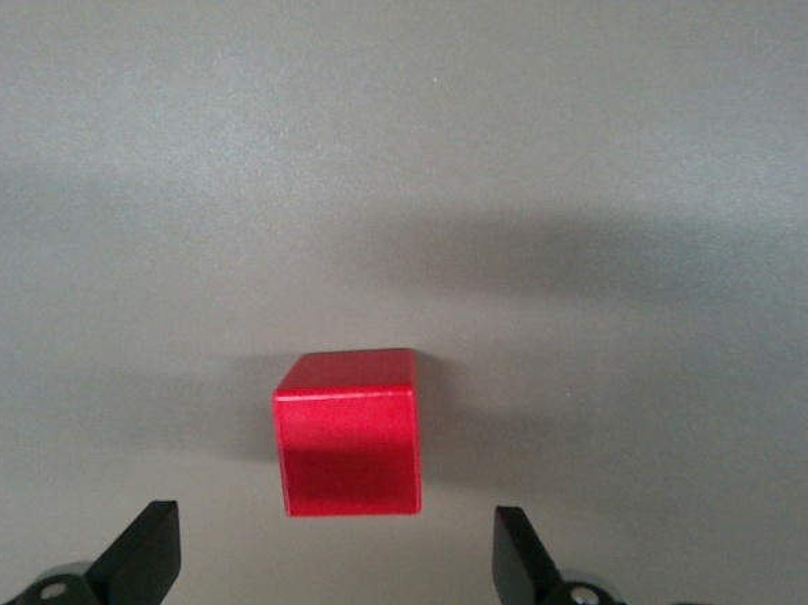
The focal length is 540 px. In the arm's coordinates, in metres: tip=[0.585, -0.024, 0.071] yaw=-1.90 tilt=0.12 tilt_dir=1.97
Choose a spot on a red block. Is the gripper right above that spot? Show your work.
Red block: pixel (346, 423)
Spot straight below the gripper: (350, 493)
Error right in the picture ≈ 0.000 m
Error up in the picture ≈ 0.028 m
Picture right, in the arm's axes = (cos(yaw), sin(yaw)) = (cos(-1.90), sin(-1.90)) = (-0.323, -0.946)
Picture up, in the arm's axes = (-sin(yaw), cos(yaw)) = (0.946, -0.323)
Move = error right × picture right + error up × picture up = 0.000 × (-0.323, -0.946) + 0.028 × (0.946, -0.323) = (0.026, -0.009) m
New position = tip + move = (0.585, -0.024) + (0.026, -0.009) = (0.611, -0.033) m
Length of the move = √(0.026² + (-0.009)²) = 0.028 m
Lined up (within 0.02 m)? 0.028 ≥ 0.02, so no
